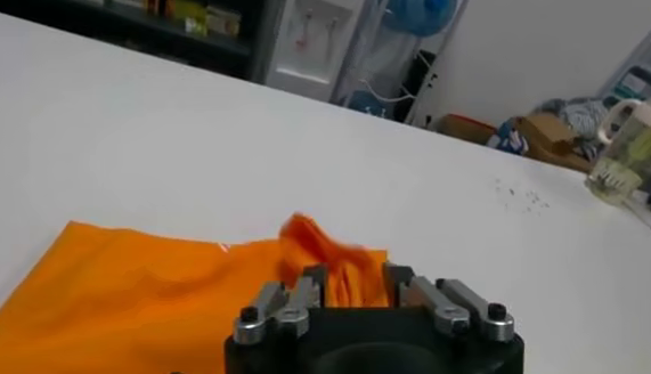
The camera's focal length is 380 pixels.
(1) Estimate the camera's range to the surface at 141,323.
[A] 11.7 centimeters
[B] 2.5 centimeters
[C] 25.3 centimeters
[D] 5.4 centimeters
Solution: [C] 25.3 centimeters
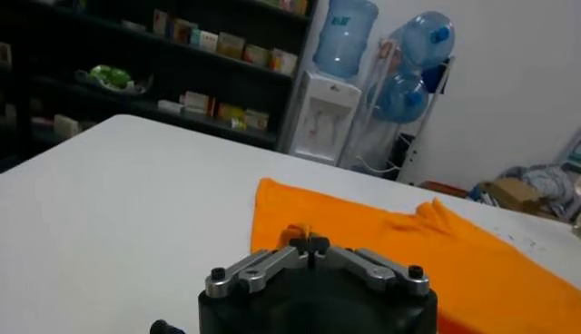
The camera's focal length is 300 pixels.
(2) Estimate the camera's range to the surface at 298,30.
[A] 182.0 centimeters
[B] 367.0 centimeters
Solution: [A] 182.0 centimeters
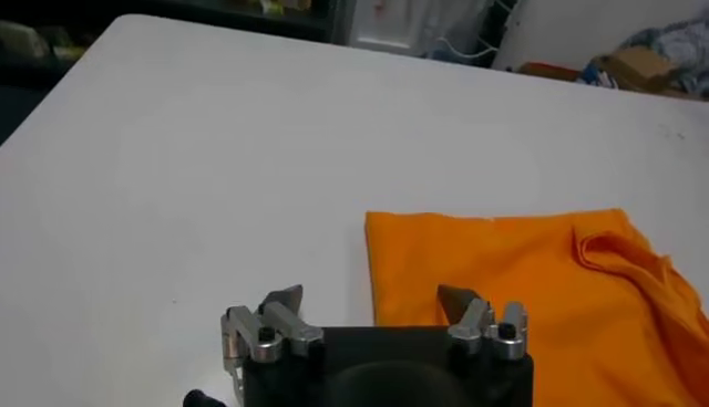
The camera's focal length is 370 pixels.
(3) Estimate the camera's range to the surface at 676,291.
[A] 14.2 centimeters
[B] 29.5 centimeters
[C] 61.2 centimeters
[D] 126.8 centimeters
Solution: [B] 29.5 centimeters
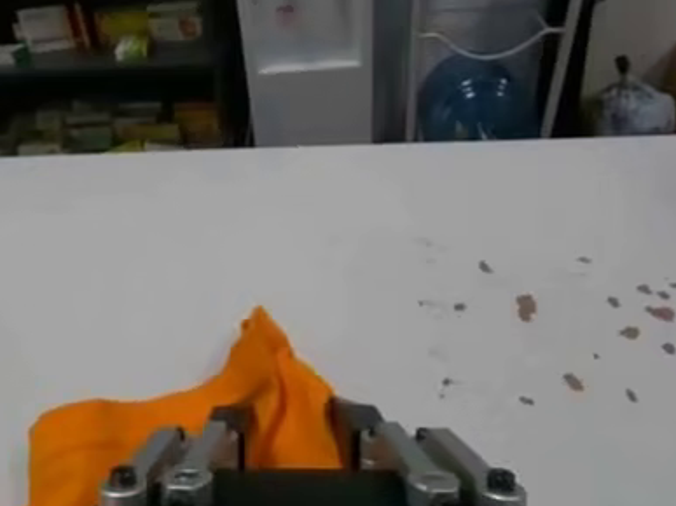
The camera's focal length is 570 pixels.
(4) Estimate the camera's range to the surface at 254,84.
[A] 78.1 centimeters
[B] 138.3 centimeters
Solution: [B] 138.3 centimeters
